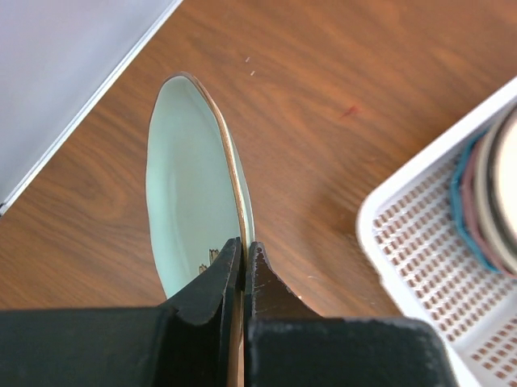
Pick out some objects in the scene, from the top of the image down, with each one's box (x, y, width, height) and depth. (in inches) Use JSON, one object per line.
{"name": "white plastic basket", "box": [357, 77, 160, 310], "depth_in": 14.3}
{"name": "stacked round plate", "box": [451, 105, 66, 173], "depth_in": 11.5}

